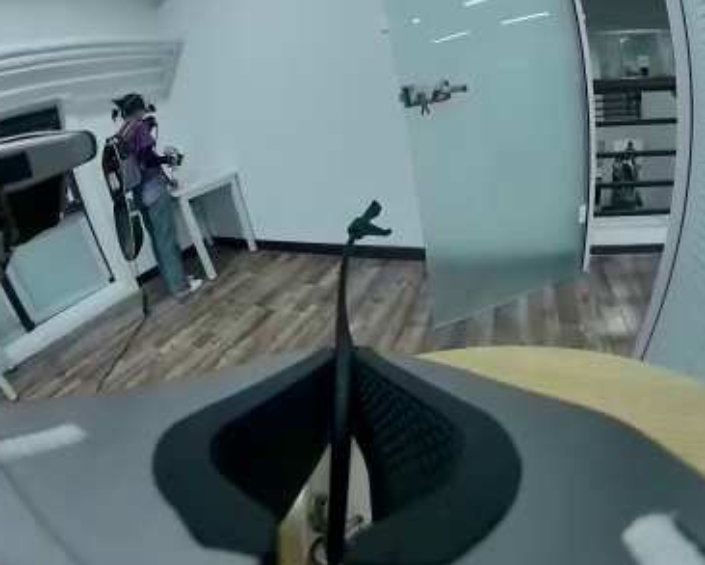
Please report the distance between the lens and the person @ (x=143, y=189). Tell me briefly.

Around 1.66 m.

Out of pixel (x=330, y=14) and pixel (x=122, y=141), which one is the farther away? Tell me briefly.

Pixel (x=122, y=141) sits farther back.

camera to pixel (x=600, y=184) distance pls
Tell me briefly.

About 1.31 m from the camera.

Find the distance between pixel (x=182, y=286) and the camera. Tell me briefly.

Somewhere near 2.03 m.

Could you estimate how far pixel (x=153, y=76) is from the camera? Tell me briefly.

The depth is 1.96 m.

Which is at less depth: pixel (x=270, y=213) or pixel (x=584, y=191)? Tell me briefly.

That would be pixel (x=584, y=191).

